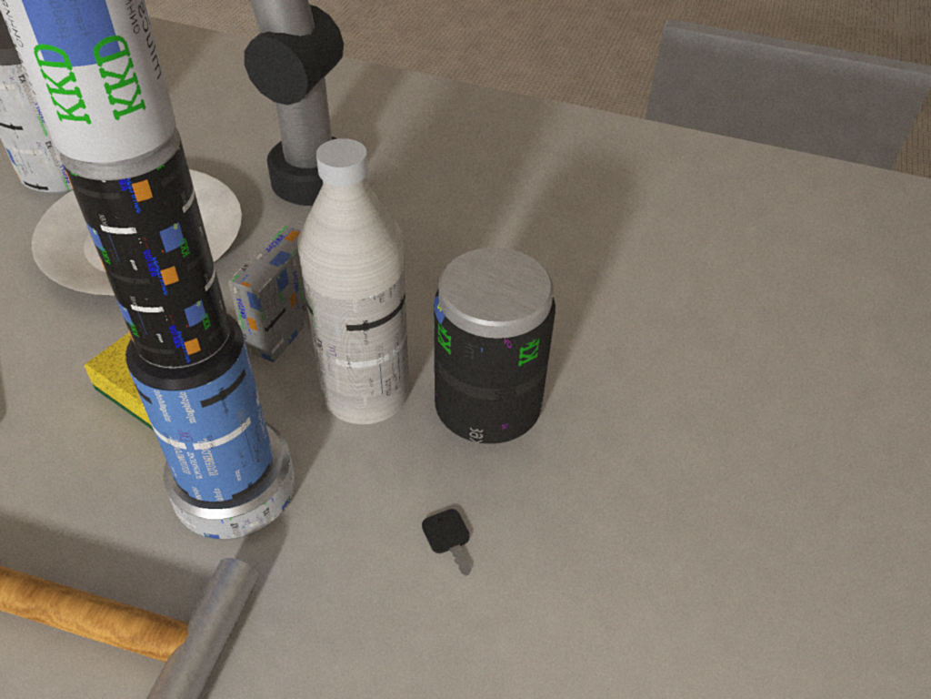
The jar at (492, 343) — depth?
Roughly 0.543 metres.
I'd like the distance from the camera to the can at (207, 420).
Roughly 0.482 metres.
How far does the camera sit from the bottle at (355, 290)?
Roughly 0.534 metres.
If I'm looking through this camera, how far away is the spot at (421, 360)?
Roughly 0.682 metres.
